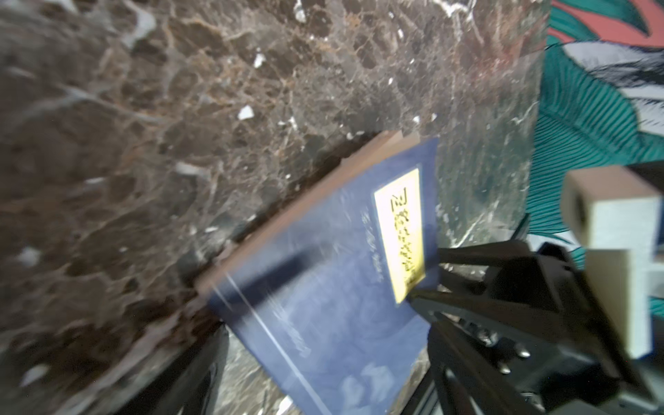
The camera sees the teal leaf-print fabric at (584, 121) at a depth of 48.6 cm.
